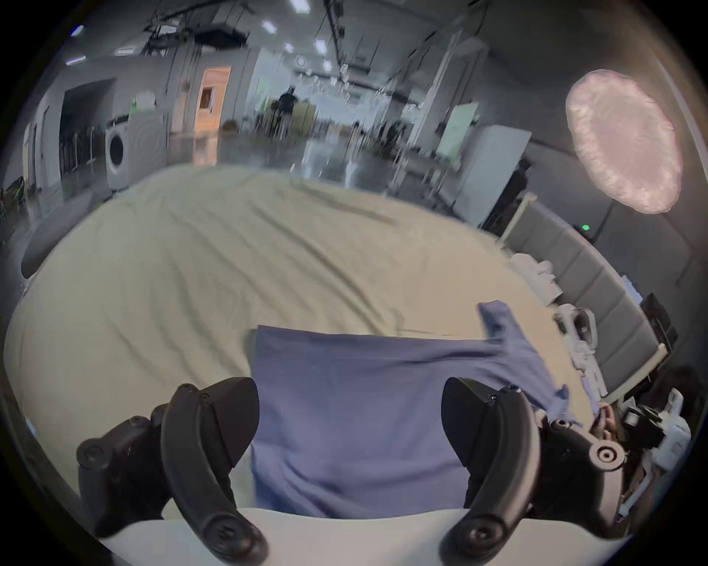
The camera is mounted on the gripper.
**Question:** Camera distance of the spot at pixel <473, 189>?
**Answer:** About 111.9 inches.

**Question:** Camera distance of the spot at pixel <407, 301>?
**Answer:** About 15.7 inches.

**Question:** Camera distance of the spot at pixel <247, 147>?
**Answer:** About 119.9 inches.

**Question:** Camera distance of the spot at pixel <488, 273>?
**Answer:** About 25.9 inches.

